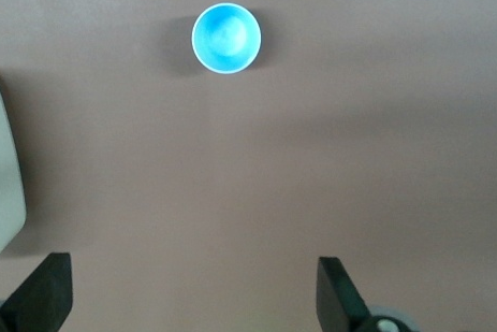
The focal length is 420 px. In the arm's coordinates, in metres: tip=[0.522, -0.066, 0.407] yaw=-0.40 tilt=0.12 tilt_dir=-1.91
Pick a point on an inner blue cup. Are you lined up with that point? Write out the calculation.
Inner blue cup: pixel (225, 33)
Going straight down, the gripper lands at: (211, 104)
Offset right in the picture ≈ 0.020 m
Offset up in the picture ≈ 0.093 m
Picture right, in the arm's axes = (cos(yaw), sin(yaw)) = (cos(-0.40), sin(-0.40)) = (0.921, -0.389)
Picture up, in the arm's axes = (-sin(yaw), cos(yaw)) = (0.389, 0.921)
Move = offset right × picture right + offset up × picture up = 0.020 × (0.921, -0.389) + 0.093 × (0.389, 0.921) = (0.055, 0.078) m
Goal = tip + move = (0.522, -0.066) + (0.055, 0.078) = (0.577, 0.012) m
Length of the move = √(0.055² + 0.078²) = 0.095 m
Lined up (within 0.02 m)? 0.095 ≥ 0.02, so no
